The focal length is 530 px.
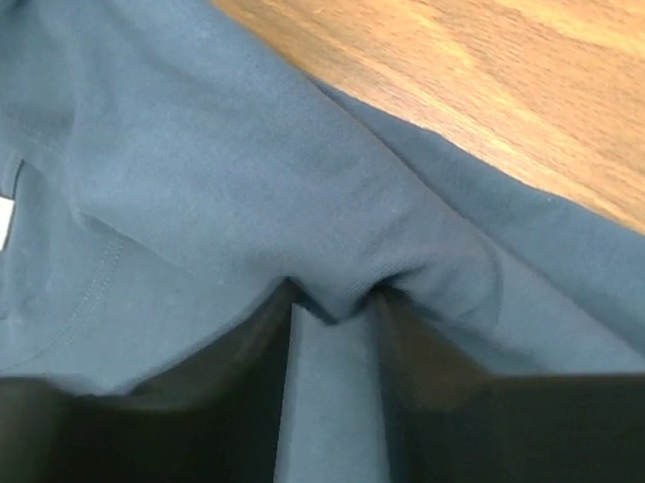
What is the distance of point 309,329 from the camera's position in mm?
186

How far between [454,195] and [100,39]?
0.409ft

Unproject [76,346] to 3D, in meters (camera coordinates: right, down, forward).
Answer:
(-0.104, 0.045, 0.229)

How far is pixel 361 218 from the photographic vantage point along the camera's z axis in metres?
0.15

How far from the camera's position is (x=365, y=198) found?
6.08 inches

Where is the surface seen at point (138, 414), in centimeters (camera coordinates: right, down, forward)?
(-1.5, 1.4, 4.4)

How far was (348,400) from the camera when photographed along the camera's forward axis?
17.9 centimetres

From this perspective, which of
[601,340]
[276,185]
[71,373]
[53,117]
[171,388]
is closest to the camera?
[171,388]

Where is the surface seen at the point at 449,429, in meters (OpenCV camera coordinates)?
(0.011, 0.016, 0.044)

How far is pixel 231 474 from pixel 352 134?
11.0 centimetres

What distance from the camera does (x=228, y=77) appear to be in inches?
6.15

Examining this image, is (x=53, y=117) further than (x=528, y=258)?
Yes

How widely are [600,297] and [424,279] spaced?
0.171 ft

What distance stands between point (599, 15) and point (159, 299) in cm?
18.5

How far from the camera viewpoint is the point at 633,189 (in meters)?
0.15

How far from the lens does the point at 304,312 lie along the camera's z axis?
0.19 m

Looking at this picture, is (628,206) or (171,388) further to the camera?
(628,206)

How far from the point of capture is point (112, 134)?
174mm

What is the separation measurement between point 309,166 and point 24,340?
0.541ft

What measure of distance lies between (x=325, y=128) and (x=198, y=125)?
40mm

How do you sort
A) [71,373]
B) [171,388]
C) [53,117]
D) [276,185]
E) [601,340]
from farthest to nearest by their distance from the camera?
[71,373] > [53,117] > [276,185] > [601,340] > [171,388]

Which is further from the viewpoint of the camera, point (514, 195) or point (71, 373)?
point (71, 373)

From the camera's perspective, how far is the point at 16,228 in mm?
244
